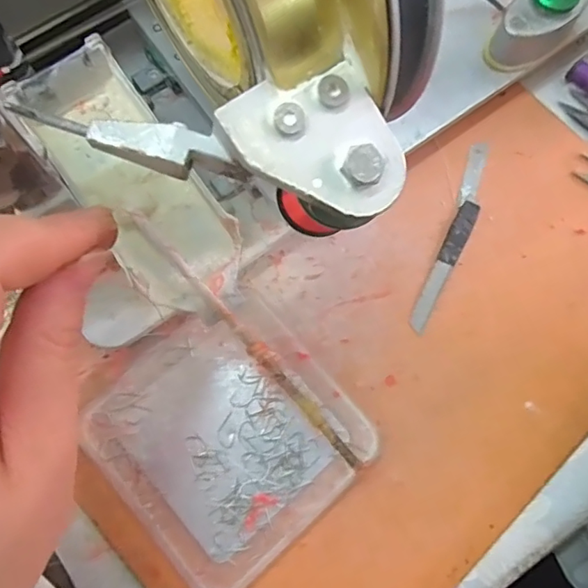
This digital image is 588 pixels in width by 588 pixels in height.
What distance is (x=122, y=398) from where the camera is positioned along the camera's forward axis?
10.17 inches

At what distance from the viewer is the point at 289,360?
0.263 meters

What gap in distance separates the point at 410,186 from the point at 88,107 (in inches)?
6.77

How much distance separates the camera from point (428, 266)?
27.8 cm

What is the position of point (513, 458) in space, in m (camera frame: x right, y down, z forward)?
(0.105, 0.079, 0.255)

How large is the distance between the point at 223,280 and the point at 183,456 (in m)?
0.085

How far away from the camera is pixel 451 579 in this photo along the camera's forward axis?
0.793 ft

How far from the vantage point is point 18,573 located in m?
0.137

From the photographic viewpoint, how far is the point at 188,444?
0.253 meters

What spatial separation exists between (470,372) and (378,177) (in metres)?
0.162

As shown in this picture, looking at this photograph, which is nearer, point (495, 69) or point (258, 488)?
point (258, 488)

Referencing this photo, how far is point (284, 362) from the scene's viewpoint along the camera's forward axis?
263 millimetres

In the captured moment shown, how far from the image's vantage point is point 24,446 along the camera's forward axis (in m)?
0.137

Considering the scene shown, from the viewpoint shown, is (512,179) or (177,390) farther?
(512,179)

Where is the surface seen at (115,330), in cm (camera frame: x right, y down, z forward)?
(-8.3, 1.7, 24.9)

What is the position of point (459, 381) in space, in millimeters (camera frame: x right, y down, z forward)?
(83, 44, 264)

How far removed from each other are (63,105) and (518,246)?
0.794 ft

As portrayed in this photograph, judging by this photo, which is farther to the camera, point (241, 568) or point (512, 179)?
point (512, 179)

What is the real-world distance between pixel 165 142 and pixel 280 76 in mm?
35

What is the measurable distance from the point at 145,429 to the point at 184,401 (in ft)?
0.071

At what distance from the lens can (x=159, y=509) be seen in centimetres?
24.5
